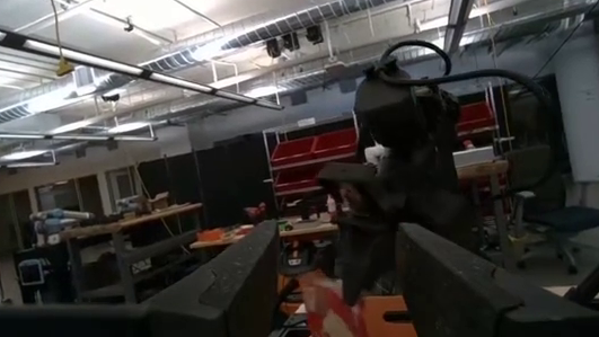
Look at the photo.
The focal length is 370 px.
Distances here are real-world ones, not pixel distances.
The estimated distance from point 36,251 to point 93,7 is 7 ft.
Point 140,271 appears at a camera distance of 12 ft.
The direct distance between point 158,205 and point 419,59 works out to 11 ft.
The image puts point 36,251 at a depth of 11 ft.
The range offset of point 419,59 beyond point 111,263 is 3 ft.
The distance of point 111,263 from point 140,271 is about 1 ft.
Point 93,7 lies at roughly 11 ft from the camera.
